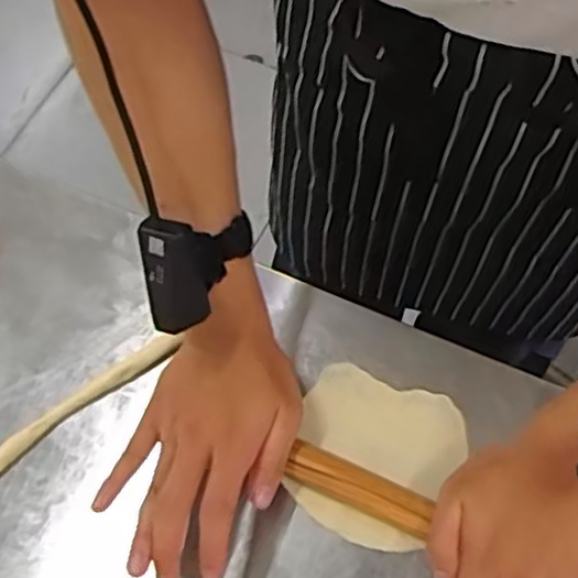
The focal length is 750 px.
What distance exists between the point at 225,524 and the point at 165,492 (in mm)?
44

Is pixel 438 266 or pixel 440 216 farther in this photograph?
pixel 438 266

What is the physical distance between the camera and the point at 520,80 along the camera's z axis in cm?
48.1

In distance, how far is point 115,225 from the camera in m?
0.66

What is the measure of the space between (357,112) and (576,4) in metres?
0.32

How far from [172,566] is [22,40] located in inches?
62.96

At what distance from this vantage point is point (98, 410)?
1.974 feet

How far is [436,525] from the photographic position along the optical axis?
48.9cm

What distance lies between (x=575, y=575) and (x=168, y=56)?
0.40m

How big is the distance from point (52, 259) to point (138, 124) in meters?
0.25

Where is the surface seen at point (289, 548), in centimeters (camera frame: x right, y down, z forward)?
(0.2, 18.1, 53.9)

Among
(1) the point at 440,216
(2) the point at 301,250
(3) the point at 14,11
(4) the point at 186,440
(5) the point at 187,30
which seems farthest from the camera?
(3) the point at 14,11

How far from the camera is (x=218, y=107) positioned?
0.48 meters

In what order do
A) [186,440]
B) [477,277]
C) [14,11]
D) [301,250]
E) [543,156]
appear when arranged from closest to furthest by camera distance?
[186,440]
[543,156]
[477,277]
[301,250]
[14,11]

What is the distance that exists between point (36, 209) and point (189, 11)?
11.77 inches

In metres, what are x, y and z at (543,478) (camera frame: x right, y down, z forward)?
(0.159, 0.117, 0.459)

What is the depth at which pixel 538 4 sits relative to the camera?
1.022 ft

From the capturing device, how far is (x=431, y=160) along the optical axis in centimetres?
61.8

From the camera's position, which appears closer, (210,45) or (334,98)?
(210,45)

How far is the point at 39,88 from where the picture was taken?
1704 mm

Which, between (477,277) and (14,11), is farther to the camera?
(14,11)

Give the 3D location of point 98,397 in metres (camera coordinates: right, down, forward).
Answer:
(-0.144, 0.083, 0.604)

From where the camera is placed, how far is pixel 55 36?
1.81 meters
